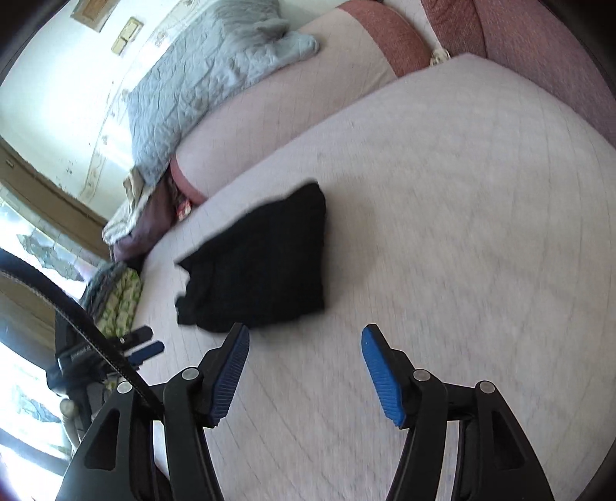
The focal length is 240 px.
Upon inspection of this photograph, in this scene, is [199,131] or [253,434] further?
[199,131]

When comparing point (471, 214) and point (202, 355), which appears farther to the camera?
point (202, 355)

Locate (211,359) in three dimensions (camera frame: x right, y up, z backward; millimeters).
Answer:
(-38, -38, -86)

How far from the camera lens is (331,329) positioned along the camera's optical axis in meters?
0.203

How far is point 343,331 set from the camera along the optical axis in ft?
0.639

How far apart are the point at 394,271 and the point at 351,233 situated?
0.220 feet

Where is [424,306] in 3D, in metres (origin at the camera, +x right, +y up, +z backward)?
(0.089, -0.031, -0.160)

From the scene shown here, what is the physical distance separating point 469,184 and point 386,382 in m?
0.197

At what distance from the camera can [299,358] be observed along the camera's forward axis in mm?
209

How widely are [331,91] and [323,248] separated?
0.383m

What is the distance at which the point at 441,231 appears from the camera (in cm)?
17.6

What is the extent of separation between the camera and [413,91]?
29.2cm

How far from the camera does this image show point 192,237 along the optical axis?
0.566 metres

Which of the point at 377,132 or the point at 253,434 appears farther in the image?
the point at 377,132

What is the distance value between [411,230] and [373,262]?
46 millimetres

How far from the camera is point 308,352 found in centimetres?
20.6

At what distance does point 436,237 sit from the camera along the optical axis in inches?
6.95

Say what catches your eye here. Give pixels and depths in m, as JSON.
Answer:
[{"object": "pink backrest cushion", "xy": [270, 112], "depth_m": 0.458}, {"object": "seat", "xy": [462, 231], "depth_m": 0.163}, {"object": "pants", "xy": [262, 262], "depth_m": 0.239}, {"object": "light blue quilted blanket", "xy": [208, 81], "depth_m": 0.386}]
